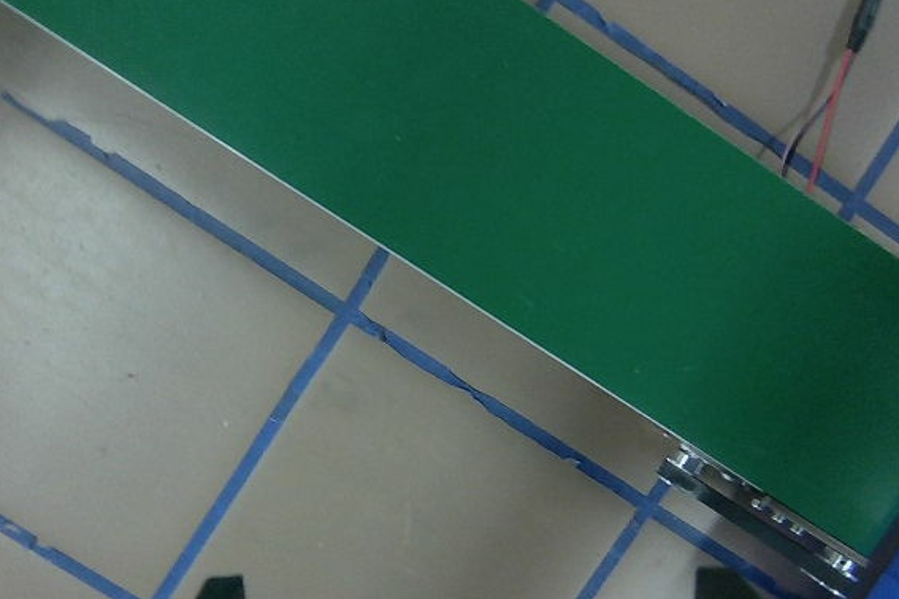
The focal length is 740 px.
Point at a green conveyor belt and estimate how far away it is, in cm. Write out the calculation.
Position in the image: (378, 75)
Endpoints: (395, 250), (545, 19)
Apparent span = √((545 - 395)² + (250 - 19)²) = 275 px
Physical span ≈ 14.8 cm
Depth = focal length · physical span / apparent span = 740 · 14.8 / 275 = 39.8 cm
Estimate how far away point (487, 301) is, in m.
0.401
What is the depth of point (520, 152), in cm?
39.9
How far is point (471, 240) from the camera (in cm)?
40.0
